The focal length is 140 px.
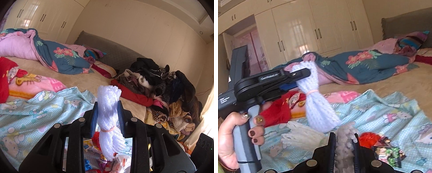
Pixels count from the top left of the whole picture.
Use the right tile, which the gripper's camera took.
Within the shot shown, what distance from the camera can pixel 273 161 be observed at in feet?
1.269

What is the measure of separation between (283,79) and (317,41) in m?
2.744

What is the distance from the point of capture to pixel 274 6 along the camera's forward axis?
2424mm

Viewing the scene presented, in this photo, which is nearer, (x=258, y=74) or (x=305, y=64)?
(x=258, y=74)

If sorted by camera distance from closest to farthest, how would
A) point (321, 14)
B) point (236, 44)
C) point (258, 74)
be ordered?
point (258, 74) < point (321, 14) < point (236, 44)

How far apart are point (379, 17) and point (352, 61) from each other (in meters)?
2.006

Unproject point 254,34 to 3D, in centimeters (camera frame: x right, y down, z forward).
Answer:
(-184.3, -137.3, 296.4)

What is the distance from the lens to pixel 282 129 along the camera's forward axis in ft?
1.892

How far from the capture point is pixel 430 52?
1035 millimetres

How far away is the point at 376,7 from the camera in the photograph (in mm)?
2311

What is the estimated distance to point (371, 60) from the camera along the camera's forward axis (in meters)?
0.949

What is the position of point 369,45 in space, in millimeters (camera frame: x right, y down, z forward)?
(1019, -1003, 2971)

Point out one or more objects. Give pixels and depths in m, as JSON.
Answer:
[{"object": "Hello Kitty sheet", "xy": [422, 127], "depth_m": 0.305}, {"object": "dark snack wrapper", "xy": [389, 152], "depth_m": 0.251}, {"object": "red plastic bag", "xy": [367, 139], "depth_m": 0.295}]

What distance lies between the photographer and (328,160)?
0.080m

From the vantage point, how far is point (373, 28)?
9.048ft

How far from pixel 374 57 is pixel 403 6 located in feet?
4.977

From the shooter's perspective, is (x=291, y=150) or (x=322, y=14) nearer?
(x=291, y=150)

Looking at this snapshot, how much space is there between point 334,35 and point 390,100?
252.7 cm
